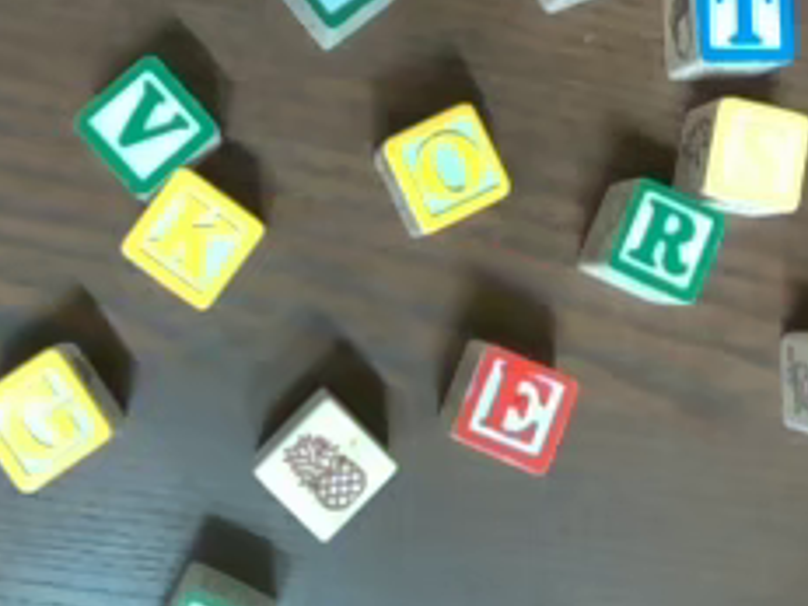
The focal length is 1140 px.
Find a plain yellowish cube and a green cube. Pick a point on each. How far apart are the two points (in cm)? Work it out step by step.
Plain yellowish cube: at (43, 418), depth ≈ 31.4 cm
Green cube: at (145, 124), depth ≈ 32.2 cm
Offset across the image ≈ 8.6 cm
Depth offset = 32.2 − 31.4 = 0.8 cm
Straight-line distance = √(offset across the image² + depth offset²) = √(8.6² + 0.8²) = 8.6 cm
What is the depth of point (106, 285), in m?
0.348
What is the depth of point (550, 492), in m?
0.360
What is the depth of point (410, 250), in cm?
35.9
